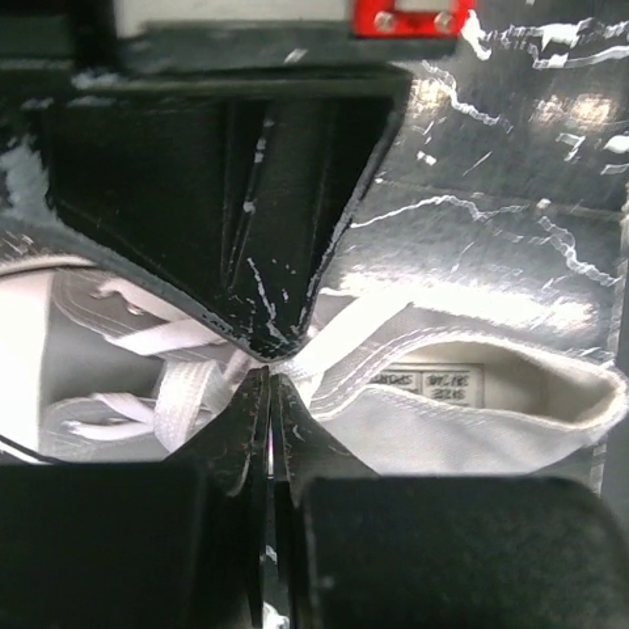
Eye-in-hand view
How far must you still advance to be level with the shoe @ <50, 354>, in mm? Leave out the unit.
29
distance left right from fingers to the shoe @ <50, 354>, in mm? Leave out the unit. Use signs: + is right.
-83
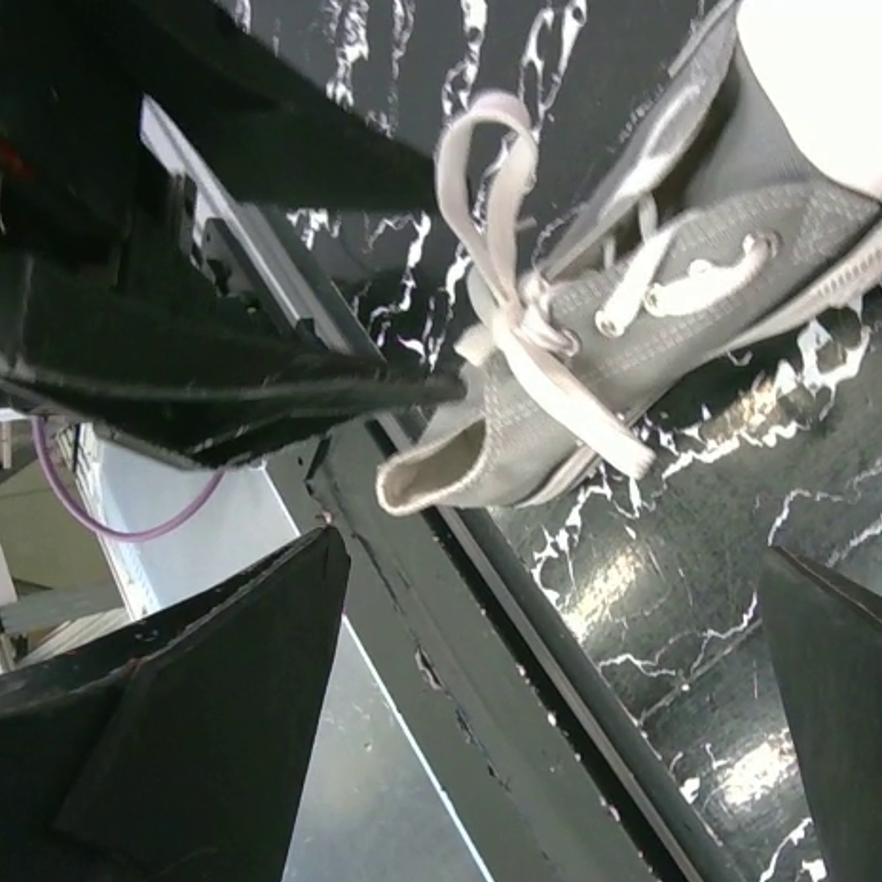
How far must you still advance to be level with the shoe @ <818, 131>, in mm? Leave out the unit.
96
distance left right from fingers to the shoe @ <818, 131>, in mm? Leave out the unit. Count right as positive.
67
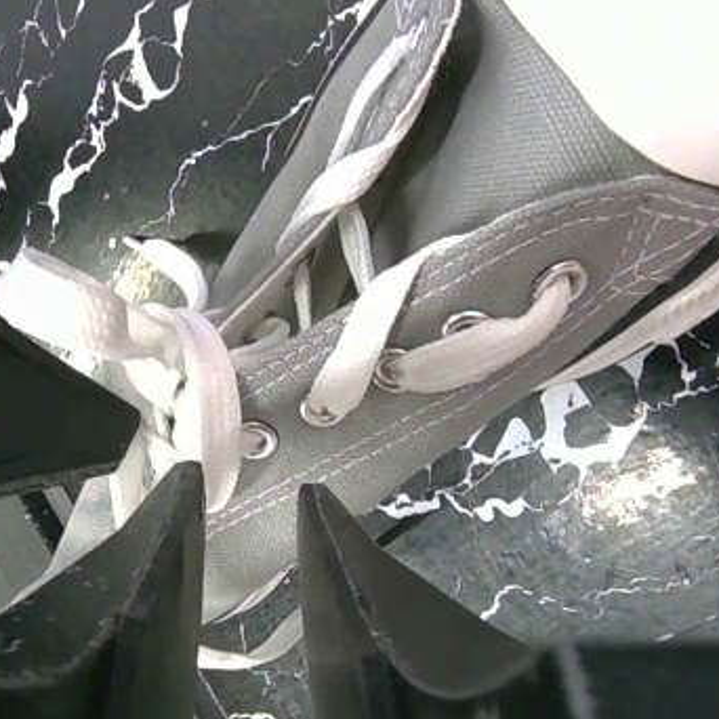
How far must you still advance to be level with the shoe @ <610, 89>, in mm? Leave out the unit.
33
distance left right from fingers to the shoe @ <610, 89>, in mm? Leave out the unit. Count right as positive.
56
